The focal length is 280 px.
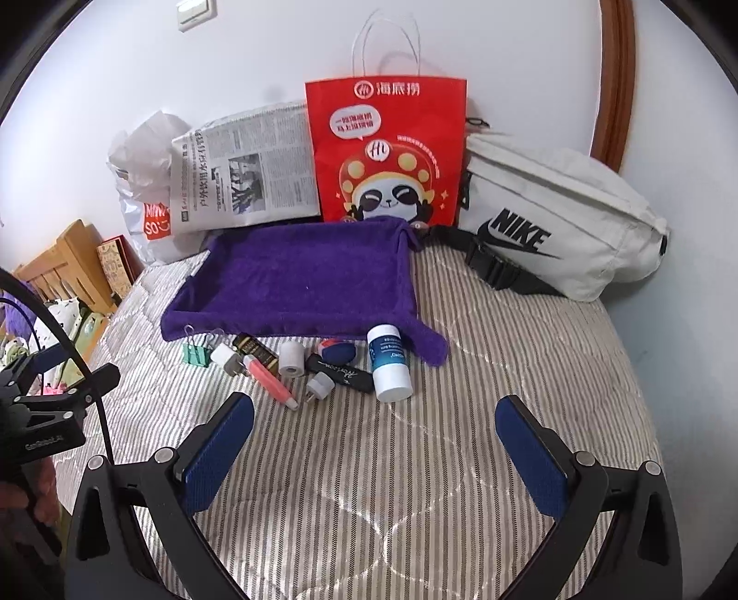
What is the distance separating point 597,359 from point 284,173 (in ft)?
1.791

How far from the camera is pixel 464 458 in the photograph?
23.4 centimetres

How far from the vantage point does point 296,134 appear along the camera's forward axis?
0.363 metres

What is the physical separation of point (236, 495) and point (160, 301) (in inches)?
15.02

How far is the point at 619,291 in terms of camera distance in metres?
0.407

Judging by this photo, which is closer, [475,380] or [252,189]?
[475,380]

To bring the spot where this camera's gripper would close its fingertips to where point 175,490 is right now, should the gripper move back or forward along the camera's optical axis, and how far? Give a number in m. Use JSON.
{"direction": "back", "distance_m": 0.079}

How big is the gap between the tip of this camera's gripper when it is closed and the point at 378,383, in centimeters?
14.1

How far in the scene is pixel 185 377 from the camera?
0.999 ft

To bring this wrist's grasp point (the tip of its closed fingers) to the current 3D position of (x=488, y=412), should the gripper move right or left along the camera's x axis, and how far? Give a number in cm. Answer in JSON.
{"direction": "right", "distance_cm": 11.6}

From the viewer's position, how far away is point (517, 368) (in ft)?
0.967

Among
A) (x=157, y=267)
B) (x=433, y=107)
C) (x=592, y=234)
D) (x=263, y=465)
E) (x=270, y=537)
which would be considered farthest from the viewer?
(x=157, y=267)

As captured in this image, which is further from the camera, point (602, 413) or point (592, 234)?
point (592, 234)

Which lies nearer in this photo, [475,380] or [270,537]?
[270,537]

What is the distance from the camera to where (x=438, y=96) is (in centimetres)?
30.4

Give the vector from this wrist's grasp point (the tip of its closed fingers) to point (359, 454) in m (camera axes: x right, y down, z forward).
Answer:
(-0.016, 0.095, 0.114)

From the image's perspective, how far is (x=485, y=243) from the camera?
394 millimetres

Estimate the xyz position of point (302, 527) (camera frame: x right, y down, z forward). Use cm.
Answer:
(-6.4, 18.8, 19.3)

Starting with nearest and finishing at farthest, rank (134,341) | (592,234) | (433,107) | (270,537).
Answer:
1. (270,537)
2. (592,234)
3. (433,107)
4. (134,341)

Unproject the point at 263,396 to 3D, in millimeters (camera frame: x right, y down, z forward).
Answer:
(-124, 91, 289)

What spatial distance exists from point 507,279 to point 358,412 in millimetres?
270

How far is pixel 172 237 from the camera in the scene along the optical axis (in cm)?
42.3

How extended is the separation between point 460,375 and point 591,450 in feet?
0.595

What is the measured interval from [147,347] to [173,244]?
0.217 meters

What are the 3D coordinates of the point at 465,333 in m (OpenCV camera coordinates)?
(0.110, 0.024, 0.334)

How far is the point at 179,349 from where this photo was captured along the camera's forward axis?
335 millimetres

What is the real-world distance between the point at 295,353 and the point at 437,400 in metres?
0.157
